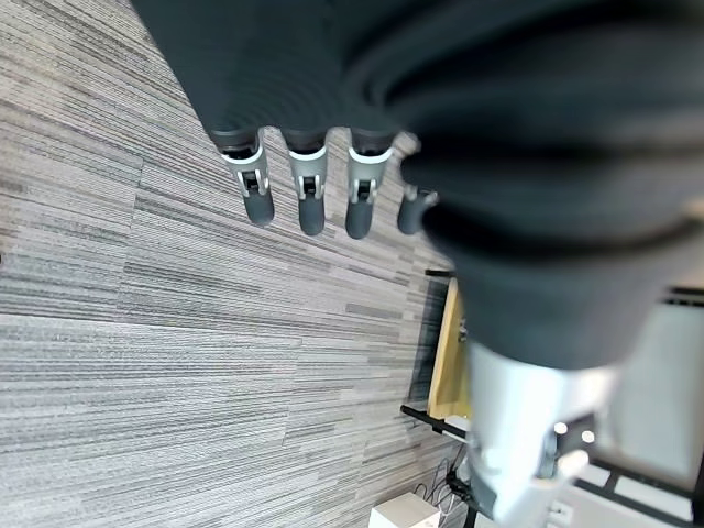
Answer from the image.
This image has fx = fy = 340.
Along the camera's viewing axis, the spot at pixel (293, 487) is 90.2 centimetres out.
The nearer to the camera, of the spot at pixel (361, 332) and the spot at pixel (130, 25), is the spot at pixel (130, 25).
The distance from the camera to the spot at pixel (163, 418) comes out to 64.4 centimetres.
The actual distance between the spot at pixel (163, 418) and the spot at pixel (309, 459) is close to 43.2 centimetres.
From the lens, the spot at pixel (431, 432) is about 142.1 centimetres away.
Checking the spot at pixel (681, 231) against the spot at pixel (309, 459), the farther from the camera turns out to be the spot at pixel (309, 459).
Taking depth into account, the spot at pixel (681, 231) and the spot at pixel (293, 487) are 103.0 centimetres apart.
